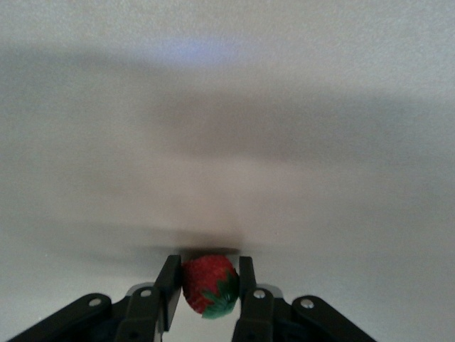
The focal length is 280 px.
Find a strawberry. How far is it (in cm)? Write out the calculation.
Position in the image: (210, 278)
Edges: (209, 255), (211, 318)
Apparent size = √((211 - 209)² + (318 - 255)²) = 63 px
Actual size ≈ 3.1 cm
Distance = focal length × actual size / apparent size = 280 × 3.1 / 63 = 13.8 cm
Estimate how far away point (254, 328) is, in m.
0.089
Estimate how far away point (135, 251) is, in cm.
15.7
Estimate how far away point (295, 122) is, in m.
0.131
